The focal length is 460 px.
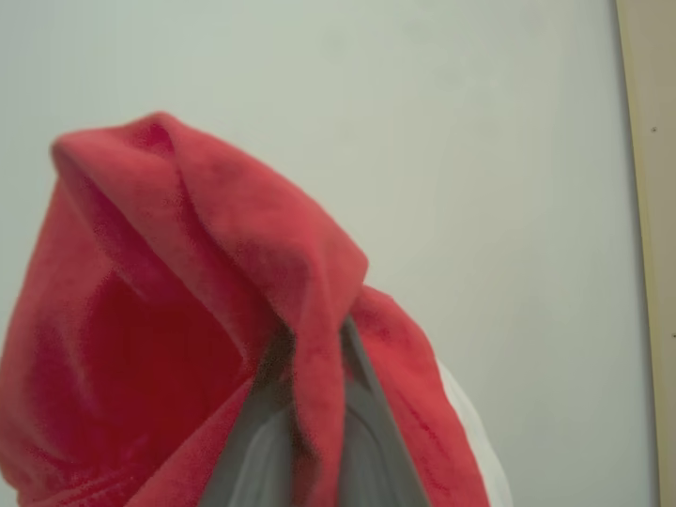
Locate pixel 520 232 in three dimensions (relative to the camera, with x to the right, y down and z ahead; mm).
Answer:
(259, -29, 661)

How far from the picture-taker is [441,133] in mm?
625

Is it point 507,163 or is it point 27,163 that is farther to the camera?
point 507,163

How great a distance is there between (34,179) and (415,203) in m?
0.414

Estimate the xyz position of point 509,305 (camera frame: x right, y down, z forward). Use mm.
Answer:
(242, 74, 644)

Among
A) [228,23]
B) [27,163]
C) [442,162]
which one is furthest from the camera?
[442,162]

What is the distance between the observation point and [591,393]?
2.282 feet

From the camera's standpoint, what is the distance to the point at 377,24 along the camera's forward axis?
23.78 inches

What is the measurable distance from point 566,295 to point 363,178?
367 mm

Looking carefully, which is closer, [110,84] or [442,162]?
[110,84]

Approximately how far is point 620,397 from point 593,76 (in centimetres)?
50.7

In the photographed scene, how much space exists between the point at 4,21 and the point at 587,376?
84.2cm

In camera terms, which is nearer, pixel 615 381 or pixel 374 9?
pixel 374 9

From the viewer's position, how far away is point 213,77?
19.89 inches

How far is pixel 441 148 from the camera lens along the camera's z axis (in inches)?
24.50

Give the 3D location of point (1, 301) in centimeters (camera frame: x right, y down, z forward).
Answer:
(-30.5, 4.3, 40.7)

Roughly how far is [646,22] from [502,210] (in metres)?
0.354

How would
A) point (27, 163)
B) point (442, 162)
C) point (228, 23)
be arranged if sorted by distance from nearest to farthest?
point (27, 163) < point (228, 23) < point (442, 162)

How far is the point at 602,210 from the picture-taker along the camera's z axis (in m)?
0.733

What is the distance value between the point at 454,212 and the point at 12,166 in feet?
1.621

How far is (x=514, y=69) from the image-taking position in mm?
685

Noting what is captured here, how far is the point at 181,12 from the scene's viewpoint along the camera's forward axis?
0.500 meters

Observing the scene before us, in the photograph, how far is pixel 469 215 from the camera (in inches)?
24.77
